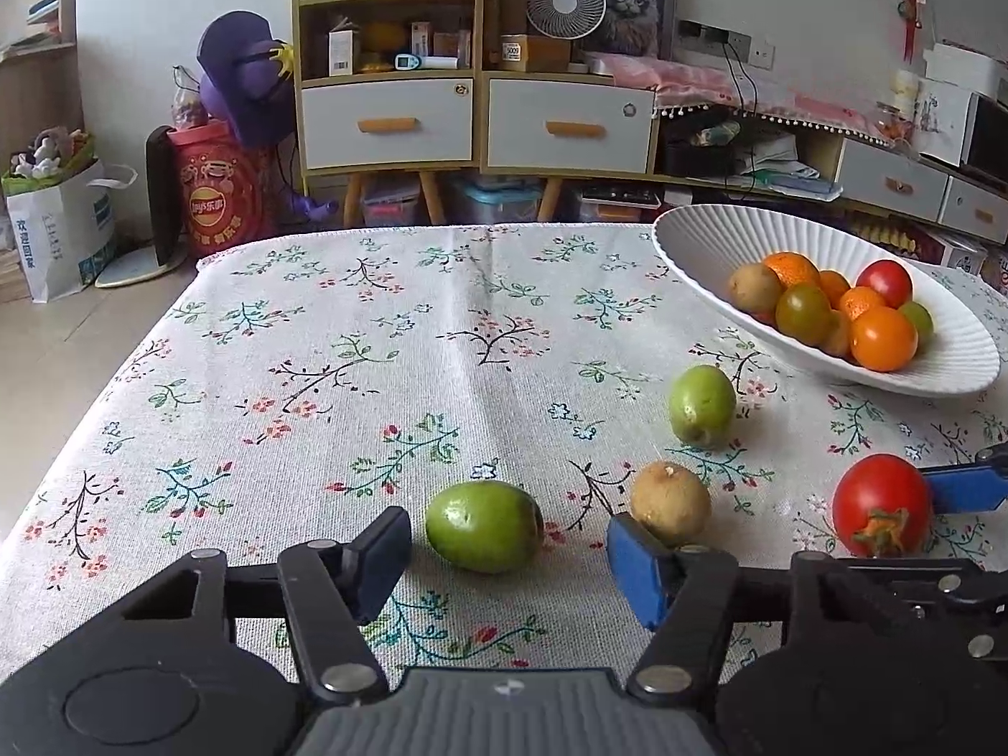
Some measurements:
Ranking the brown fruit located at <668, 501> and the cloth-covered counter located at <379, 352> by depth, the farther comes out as the cloth-covered counter.
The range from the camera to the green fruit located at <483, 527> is 0.141m.
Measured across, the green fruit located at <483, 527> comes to 0.033m.
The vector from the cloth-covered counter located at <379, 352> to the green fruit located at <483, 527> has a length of 0.127m.
